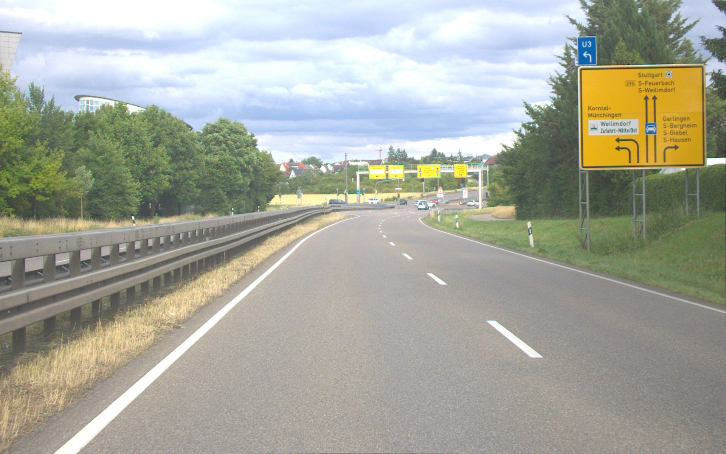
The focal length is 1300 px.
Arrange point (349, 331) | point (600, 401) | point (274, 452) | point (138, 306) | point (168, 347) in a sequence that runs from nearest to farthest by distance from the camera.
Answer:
point (274, 452)
point (600, 401)
point (168, 347)
point (349, 331)
point (138, 306)

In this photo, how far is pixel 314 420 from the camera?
30.0 feet

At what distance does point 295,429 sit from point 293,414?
0.62 meters

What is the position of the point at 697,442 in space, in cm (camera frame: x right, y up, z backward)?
(219, -142, -843)

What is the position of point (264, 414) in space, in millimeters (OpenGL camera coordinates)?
(-705, -1392, -9465)

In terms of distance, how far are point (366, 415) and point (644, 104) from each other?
33.3 meters

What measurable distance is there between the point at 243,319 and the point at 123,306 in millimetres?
2002

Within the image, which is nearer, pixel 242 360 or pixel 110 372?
pixel 110 372

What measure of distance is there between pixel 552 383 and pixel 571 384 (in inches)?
6.7

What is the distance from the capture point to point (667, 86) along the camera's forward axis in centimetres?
4102

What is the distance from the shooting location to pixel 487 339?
47.7 feet

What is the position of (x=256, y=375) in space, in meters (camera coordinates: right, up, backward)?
(-0.92, -1.35, -11.50)

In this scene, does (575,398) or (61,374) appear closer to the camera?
(575,398)

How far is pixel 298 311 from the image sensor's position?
18390 millimetres

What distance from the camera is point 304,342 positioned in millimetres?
14306

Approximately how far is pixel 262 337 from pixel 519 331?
10.2 feet

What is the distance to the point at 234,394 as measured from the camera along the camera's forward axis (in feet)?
34.1

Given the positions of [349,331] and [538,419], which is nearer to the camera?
[538,419]

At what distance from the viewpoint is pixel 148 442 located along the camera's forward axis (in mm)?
8237

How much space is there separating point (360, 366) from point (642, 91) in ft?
101

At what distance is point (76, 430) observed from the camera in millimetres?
8662

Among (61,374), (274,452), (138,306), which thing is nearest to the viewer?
(274,452)

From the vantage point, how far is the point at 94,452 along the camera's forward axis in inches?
313
